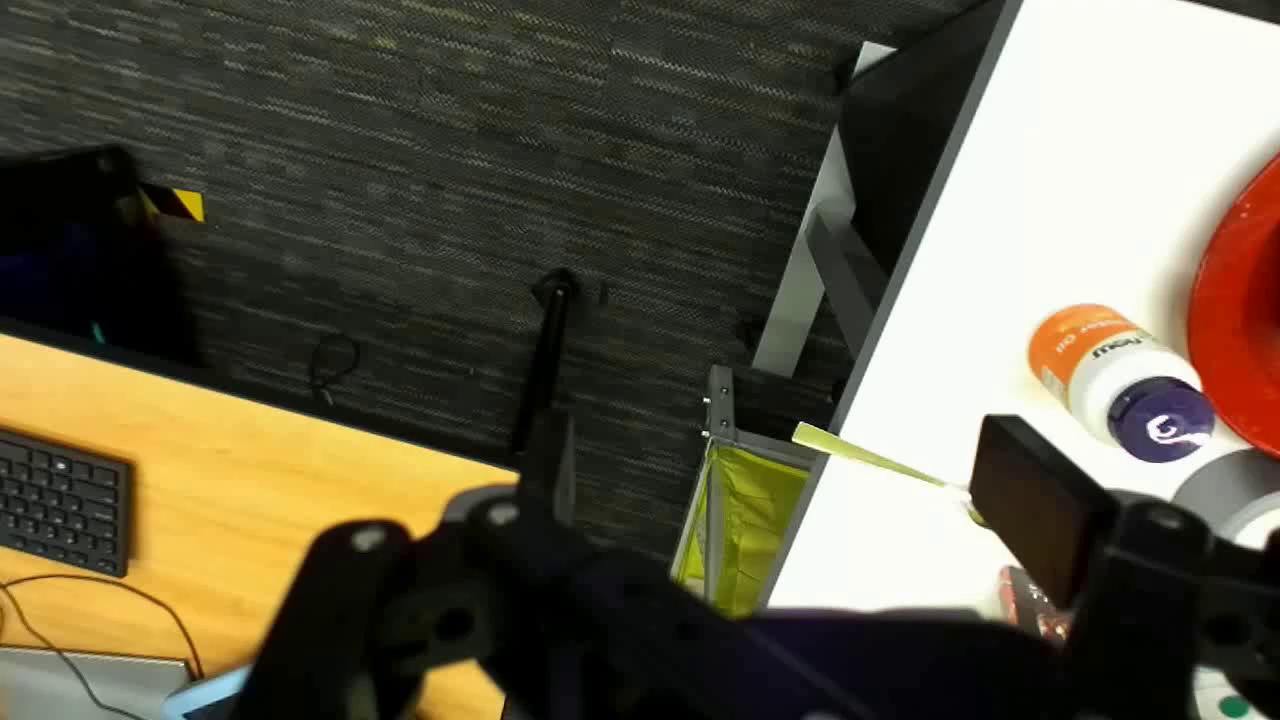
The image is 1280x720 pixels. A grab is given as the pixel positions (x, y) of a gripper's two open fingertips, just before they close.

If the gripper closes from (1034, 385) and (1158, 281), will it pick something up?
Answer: No

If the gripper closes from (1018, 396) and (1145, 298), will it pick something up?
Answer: No

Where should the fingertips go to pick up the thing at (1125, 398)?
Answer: [[1069, 440], [1194, 341]]

